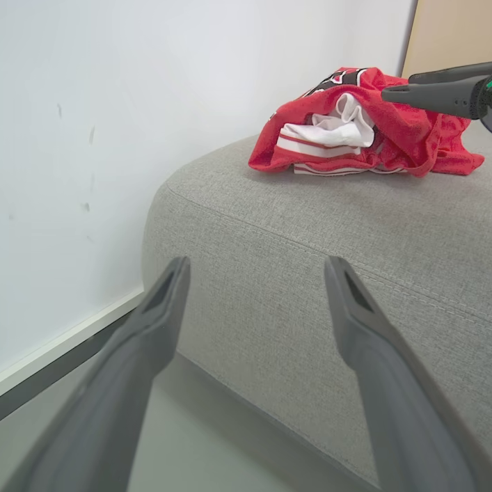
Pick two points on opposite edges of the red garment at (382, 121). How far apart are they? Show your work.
Actual size ≈ 20.9 cm
Edge pixels: (270, 118), (467, 124)
Apparent size = sqrt((467 - 270)^2 + (124 - 118)^2) = 197 px
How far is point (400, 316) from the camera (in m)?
0.258
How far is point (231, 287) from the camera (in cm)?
33.3
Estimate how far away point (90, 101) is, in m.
0.413
